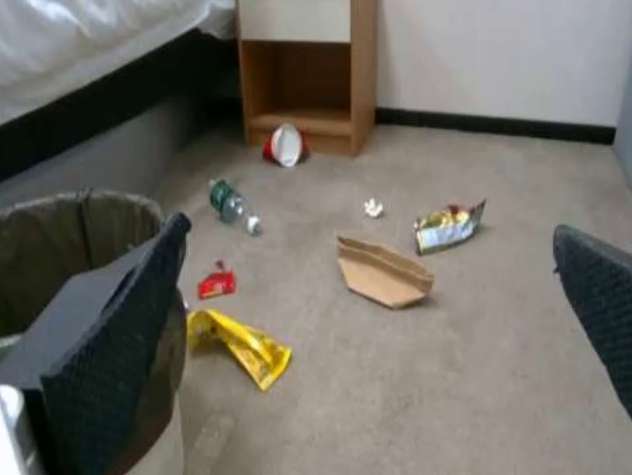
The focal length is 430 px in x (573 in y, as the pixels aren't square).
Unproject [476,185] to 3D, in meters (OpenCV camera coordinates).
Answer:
(0.447, -0.109, 1.168)

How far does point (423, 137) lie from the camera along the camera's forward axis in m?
1.47

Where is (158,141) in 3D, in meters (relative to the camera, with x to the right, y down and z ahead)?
(-0.451, -0.209, 1.271)

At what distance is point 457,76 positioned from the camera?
145.1 cm

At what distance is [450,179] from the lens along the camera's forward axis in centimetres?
120.5

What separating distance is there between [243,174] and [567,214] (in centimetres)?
88.0

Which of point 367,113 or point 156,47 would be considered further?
point 367,113

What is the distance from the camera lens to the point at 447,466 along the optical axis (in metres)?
0.54

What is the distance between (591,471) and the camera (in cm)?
52.0

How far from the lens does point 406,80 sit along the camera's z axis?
1.51 meters

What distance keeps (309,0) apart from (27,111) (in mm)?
729

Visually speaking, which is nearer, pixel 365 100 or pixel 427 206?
pixel 427 206

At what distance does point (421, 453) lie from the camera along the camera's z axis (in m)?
0.56

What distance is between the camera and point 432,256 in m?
0.91

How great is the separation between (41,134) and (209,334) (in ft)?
1.51

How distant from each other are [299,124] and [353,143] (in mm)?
191

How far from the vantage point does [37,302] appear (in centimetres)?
54.1

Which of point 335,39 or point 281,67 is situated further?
point 281,67

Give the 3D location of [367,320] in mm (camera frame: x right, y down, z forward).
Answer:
(93, 111, 767)

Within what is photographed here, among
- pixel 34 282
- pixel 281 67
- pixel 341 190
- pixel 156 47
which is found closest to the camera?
pixel 34 282

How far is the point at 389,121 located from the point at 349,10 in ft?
1.49

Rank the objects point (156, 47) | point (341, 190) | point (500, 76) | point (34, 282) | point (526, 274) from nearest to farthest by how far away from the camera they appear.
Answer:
point (34, 282), point (526, 274), point (156, 47), point (341, 190), point (500, 76)

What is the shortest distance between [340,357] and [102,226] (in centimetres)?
37.6
